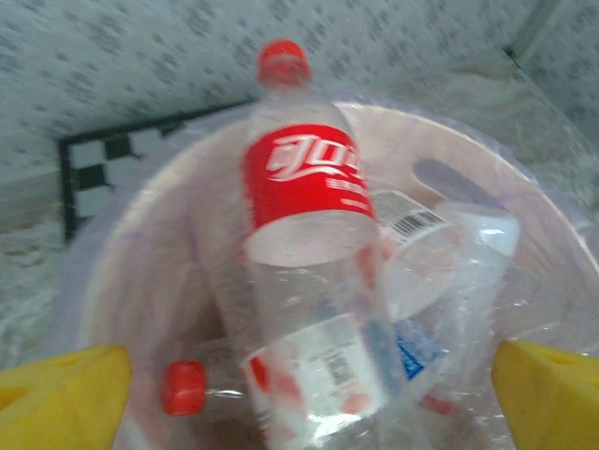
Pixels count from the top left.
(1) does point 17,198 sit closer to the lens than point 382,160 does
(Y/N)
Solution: N.
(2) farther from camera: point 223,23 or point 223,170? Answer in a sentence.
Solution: My answer is point 223,23.
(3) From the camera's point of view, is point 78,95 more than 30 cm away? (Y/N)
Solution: Y.
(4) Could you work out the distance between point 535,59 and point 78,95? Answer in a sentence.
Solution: I get 87.1 cm.
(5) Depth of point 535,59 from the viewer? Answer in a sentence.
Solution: It's about 77.7 cm away.
